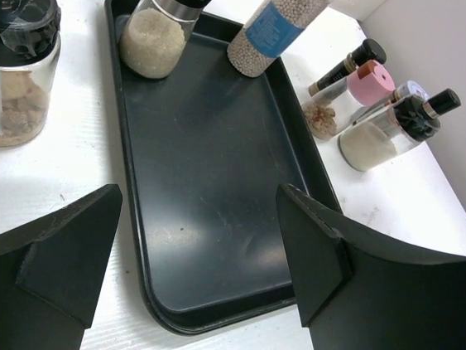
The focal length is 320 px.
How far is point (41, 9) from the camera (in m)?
0.167
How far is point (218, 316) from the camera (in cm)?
24.2
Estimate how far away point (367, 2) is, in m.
0.764
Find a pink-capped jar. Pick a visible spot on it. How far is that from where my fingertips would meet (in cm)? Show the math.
Where the fingertips would meet: pixel (197, 191), depth: about 14.9 cm
Pink-capped jar: pixel (332, 109), depth: about 41.5 cm
Forward = object depth - fingertip depth = 41.5 - 14.9 = 26.6 cm
Right of the fingertips: about 16.6 cm
Down from the fingertips: about -7.5 cm
Total distance = sqrt(forward^2 + right^2 + down^2) = sqrt(26.6^2 + 16.6^2 + (-7.5)^2) = 32.2 cm
